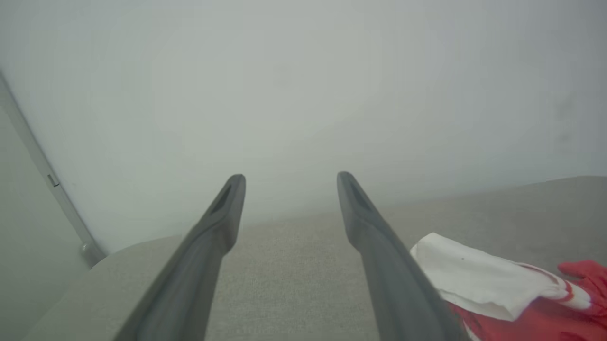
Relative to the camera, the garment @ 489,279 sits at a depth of 198 mm.
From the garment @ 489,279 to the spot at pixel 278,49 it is 532 mm.
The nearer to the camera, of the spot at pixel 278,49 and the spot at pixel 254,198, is the spot at pixel 278,49.
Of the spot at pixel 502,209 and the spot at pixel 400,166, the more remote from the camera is the spot at pixel 400,166.
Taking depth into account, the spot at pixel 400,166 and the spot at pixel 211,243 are 627 mm apart.
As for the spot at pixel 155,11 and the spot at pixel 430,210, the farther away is the spot at pixel 155,11.
